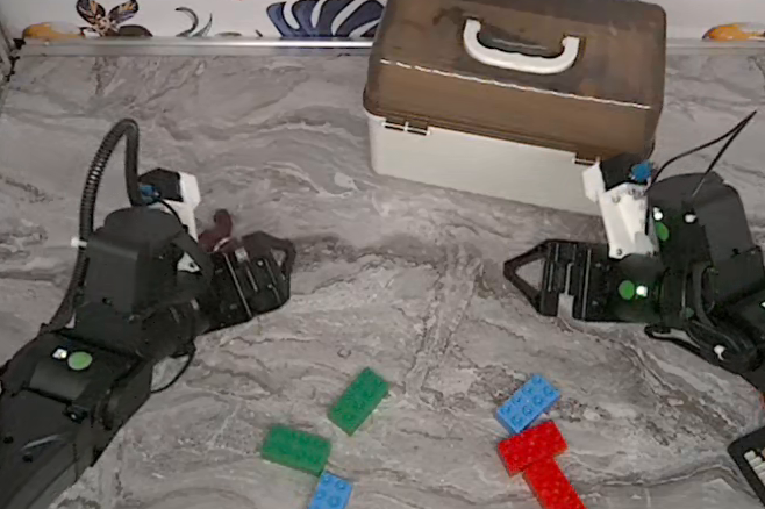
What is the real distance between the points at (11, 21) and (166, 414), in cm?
65.3
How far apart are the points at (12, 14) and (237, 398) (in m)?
0.671
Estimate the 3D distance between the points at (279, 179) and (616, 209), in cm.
46.7
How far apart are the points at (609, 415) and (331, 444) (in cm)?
29.0
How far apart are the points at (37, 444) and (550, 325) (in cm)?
59.7
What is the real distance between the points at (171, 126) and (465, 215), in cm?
40.6
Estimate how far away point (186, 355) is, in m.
0.714
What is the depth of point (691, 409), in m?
0.908
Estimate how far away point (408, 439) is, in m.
0.890
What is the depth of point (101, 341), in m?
0.625
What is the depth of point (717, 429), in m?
0.897
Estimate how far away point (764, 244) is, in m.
1.037
